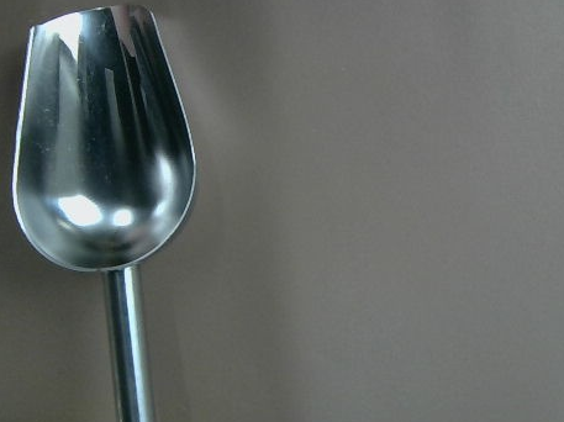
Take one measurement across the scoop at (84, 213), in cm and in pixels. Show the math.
Actual size ~ 8.6 cm
Endpoints: (15, 208), (181, 221)
Size in pixels = sqrt((181 - 15)**2 + (221 - 208)**2) = 167 px
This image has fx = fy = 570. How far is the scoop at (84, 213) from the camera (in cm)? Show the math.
Depth = focal length * actual size / size in pixels = 570 * 8.6 / 167 = 29.4 cm
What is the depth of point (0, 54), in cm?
33.6
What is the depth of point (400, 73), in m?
0.336
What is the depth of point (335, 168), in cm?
33.9
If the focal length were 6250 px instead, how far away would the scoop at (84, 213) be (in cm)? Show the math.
Depth = focal length * actual size / size in pixels = 6250 * 8.6 / 167 = 321.9 cm
